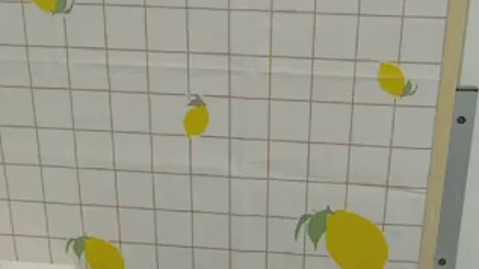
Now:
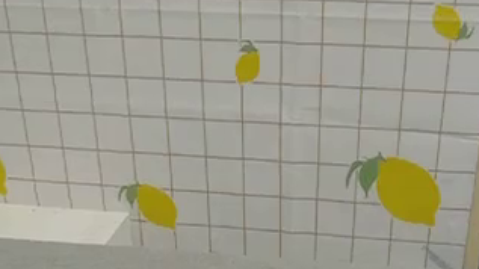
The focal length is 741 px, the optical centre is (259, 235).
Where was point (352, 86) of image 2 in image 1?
[300, 141]
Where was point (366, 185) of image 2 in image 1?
[314, 237]
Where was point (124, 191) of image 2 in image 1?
[72, 243]
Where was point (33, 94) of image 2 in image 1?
out of view
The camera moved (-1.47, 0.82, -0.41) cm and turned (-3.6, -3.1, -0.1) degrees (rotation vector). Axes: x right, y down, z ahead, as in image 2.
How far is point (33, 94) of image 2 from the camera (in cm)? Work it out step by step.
Same point in image 1: out of view, so can't triangulate
Estimated depth ≈ 95.4 cm
